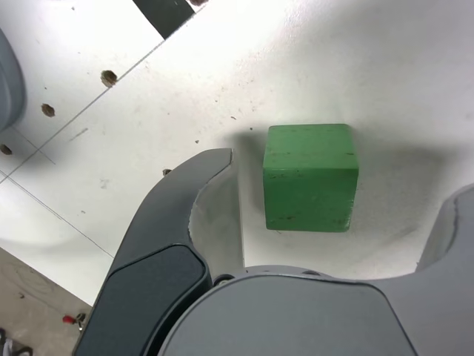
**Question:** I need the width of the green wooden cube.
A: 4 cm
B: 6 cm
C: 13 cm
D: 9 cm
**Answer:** A: 4 cm

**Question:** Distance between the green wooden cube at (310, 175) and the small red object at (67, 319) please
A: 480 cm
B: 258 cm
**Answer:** B: 258 cm

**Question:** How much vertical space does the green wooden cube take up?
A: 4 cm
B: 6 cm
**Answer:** A: 4 cm

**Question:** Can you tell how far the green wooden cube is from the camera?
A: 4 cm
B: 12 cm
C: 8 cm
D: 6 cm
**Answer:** B: 12 cm

